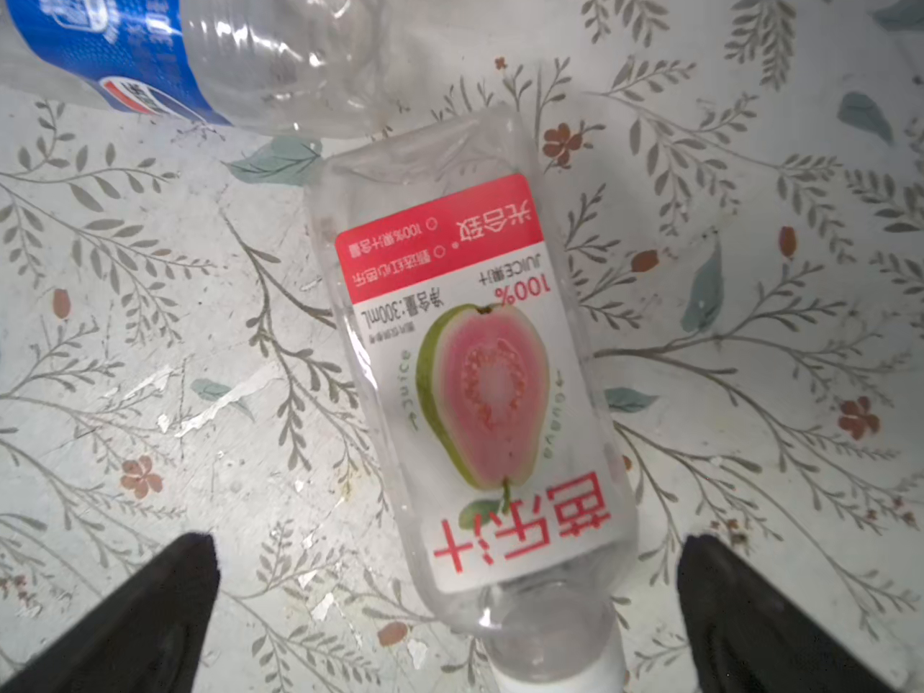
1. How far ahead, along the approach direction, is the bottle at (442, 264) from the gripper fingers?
About 4.9 centimetres.
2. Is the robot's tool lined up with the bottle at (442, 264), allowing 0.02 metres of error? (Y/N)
N
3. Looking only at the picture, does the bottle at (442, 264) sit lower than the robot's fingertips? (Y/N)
N.
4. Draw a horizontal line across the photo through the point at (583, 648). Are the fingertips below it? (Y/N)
N.
